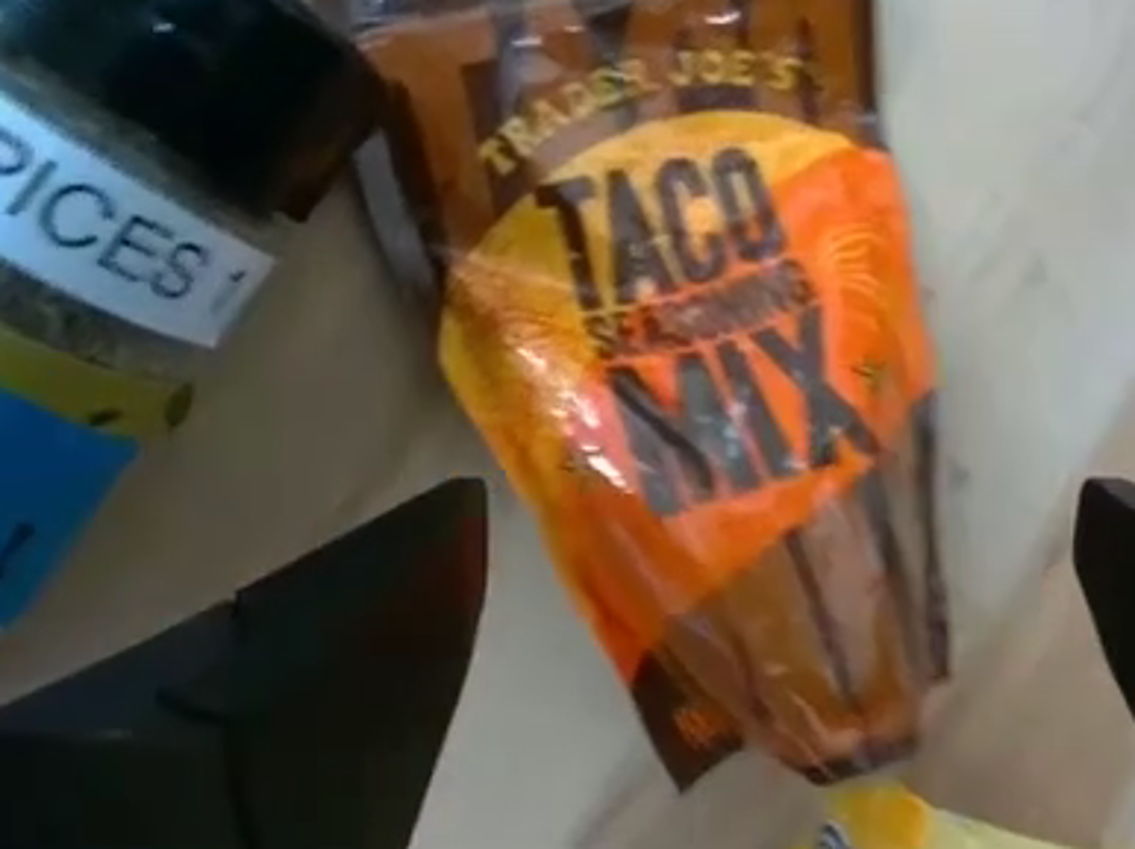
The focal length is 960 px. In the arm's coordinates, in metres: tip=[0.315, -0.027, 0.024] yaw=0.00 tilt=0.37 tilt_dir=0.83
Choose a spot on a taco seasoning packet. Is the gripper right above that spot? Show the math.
Taco seasoning packet: pixel (639, 192)
Going straight down, the gripper lands at: (762, 496)
Offset right in the picture ≈ -0.012 m
Offset up in the picture ≈ 0.039 m
Picture right, in the arm's axes = (cos(yaw), sin(yaw)) = (cos(0.00), sin(0.00)) = (1.000, 0.000)
Picture up, in the arm's axes = (-sin(yaw), cos(yaw)) = (0.000, 1.000)
Move = offset right × picture right + offset up × picture up = -0.012 × (1.000, 0.000) + 0.039 × (0.000, 1.000) = (-0.012, 0.039) m
New position = tip + move = (0.315, -0.027) + (-0.012, 0.039) = (0.303, 0.012) m
Length of the move = √((-0.012)² + 0.039²) = 0.041 m
Lined up (within 0.02 m)? 0.041 ≥ 0.02, so no
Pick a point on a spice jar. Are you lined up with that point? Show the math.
Spice jar: pixel (57, 145)
Going straight down, the gripper lands at: (762, 496)
Offset right in the picture ≈ -0.071 m
Offset up in the picture ≈ 0.039 m
Picture right, in the arm's axes = (cos(yaw), sin(yaw)) = (cos(0.00), sin(0.00)) = (1.000, 0.000)
Picture up, in the arm's axes = (-sin(yaw), cos(yaw)) = (0.000, 1.000)
Move = offset right × picture right + offset up × picture up = -0.071 × (1.000, 0.000) + 0.039 × (0.000, 1.000) = (-0.071, 0.039) m
New position = tip + move = (0.315, -0.027) + (-0.071, 0.039) = (0.244, 0.012) m
Length of the move = √((-0.071)² + 0.039²) = 0.081 m
Lined up (within 0.02 m)? 0.081 ≥ 0.02, so no
